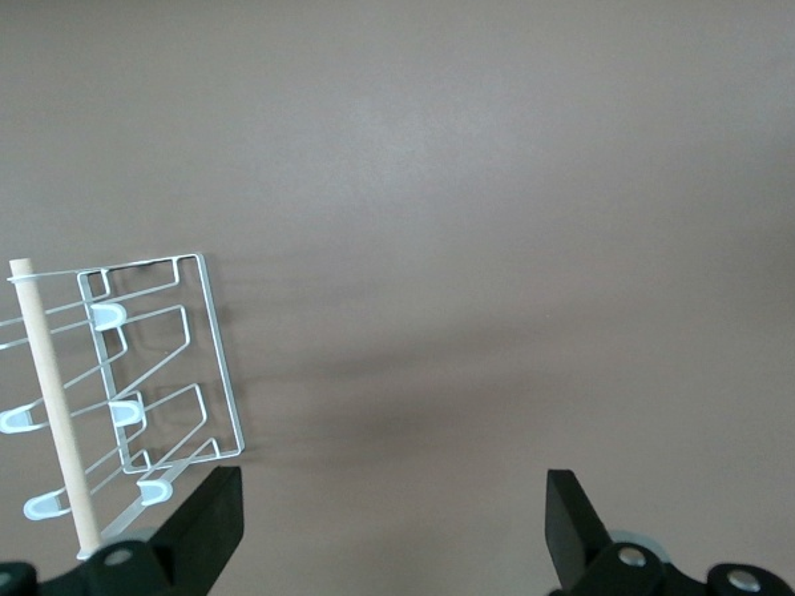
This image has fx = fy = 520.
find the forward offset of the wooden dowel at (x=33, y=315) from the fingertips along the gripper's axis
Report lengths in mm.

221 mm

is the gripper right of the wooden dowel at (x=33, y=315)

yes

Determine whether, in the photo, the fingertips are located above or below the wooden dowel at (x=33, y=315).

below

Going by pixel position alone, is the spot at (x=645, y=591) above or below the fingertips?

below

